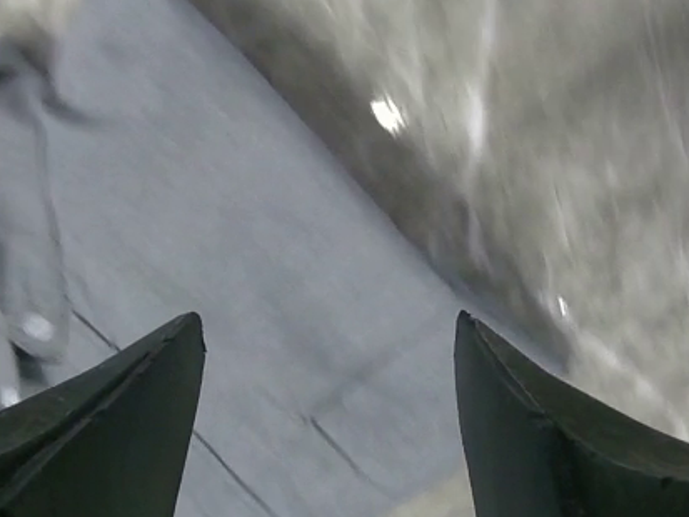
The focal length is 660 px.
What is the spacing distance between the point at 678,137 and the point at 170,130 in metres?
0.165

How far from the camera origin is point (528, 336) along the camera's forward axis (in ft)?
0.777

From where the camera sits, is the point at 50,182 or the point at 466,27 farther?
the point at 50,182

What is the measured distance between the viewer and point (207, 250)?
23.6 cm

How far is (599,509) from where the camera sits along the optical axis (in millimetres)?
61

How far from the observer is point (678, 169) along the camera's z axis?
0.668 feet

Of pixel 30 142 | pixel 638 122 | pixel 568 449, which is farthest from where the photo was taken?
pixel 30 142

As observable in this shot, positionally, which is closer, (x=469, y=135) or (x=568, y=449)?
(x=568, y=449)

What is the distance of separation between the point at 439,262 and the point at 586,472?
177mm

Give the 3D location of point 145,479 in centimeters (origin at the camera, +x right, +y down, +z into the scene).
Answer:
(-3.3, 3.7, 10.9)

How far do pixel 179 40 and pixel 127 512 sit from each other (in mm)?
160

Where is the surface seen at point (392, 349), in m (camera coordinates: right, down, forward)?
(0.017, 0.032, 0.230)

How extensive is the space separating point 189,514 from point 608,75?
23.2cm

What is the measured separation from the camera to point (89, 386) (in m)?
0.099

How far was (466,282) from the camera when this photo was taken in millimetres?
238

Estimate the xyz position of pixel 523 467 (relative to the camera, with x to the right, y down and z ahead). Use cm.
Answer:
(2.4, 2.8, 8.9)

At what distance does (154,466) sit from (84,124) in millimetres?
158

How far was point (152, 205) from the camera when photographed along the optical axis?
237mm

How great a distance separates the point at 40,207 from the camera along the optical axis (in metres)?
0.249

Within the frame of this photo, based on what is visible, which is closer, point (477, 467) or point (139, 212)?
point (477, 467)

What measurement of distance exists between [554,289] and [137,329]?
0.518ft

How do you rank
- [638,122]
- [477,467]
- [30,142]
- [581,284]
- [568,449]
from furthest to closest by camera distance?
1. [30,142]
2. [581,284]
3. [638,122]
4. [477,467]
5. [568,449]

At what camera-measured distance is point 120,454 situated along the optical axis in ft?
0.323
